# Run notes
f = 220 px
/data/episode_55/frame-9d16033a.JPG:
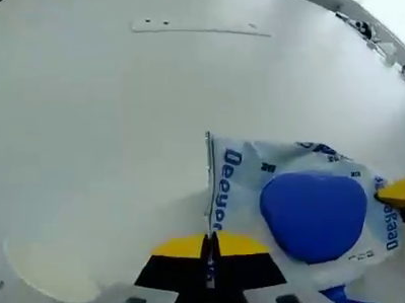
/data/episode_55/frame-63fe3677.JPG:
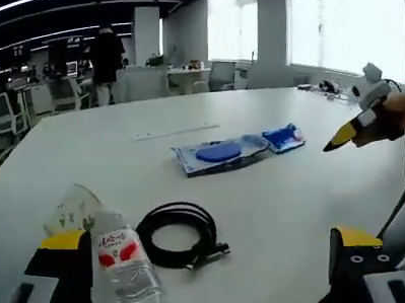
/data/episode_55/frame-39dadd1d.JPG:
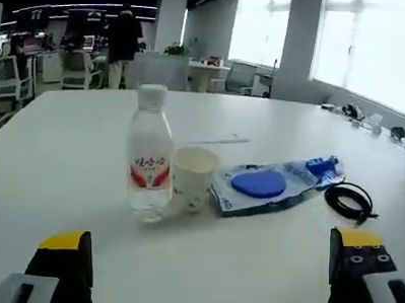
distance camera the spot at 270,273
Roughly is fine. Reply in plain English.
From the viewpoint of this photo, the spot at 270,273 is 22cm away.
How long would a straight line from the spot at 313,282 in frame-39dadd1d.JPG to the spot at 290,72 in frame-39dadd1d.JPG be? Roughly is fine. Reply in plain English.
A straight line from the spot at 313,282 in frame-39dadd1d.JPG to the spot at 290,72 in frame-39dadd1d.JPG would be 320cm long.
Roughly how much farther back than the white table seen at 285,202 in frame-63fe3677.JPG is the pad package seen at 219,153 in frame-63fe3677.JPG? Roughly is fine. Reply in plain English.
The pad package seen at 219,153 in frame-63fe3677.JPG sits deeper in the scene than the white table seen at 285,202 in frame-63fe3677.JPG, by 14cm.
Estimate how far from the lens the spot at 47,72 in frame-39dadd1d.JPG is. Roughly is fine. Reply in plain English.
The spot at 47,72 in frame-39dadd1d.JPG has a depth from the camera of 388cm.
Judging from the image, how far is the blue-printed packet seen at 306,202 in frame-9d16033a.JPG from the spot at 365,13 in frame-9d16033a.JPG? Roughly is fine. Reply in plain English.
The distance of the blue-printed packet seen at 306,202 in frame-9d16033a.JPG from the spot at 365,13 in frame-9d16033a.JPG is about 259cm.
